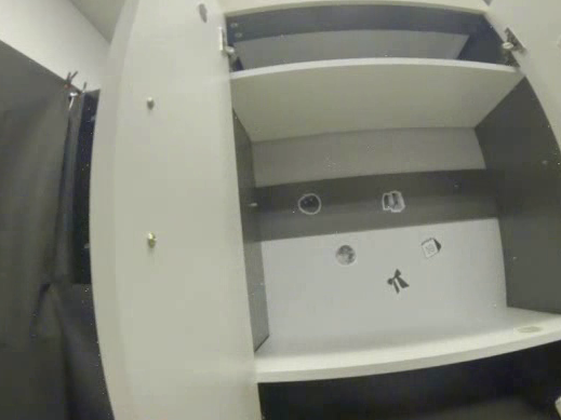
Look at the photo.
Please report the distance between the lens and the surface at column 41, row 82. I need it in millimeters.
918mm
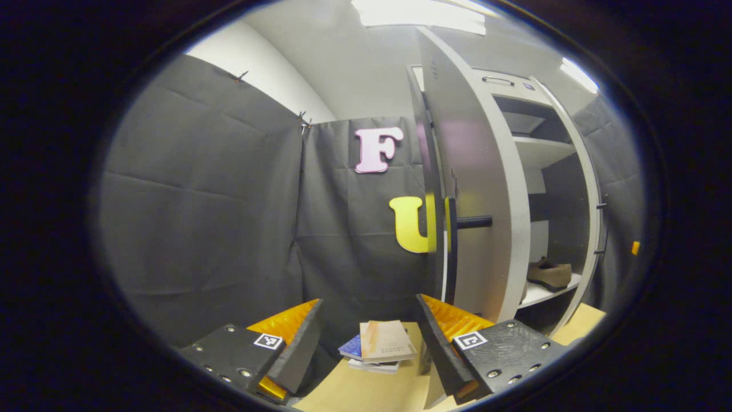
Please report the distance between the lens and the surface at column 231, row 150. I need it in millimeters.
625mm
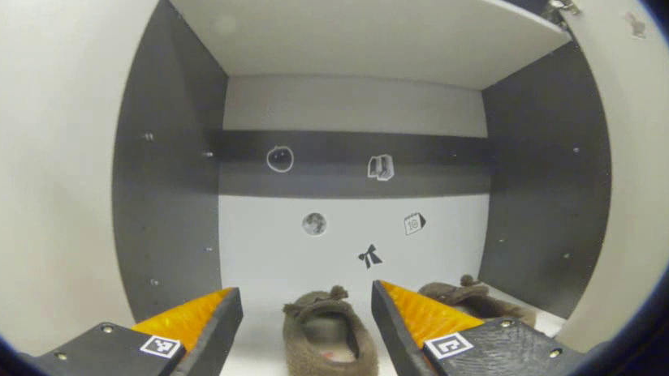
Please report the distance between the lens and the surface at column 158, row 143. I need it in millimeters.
215mm
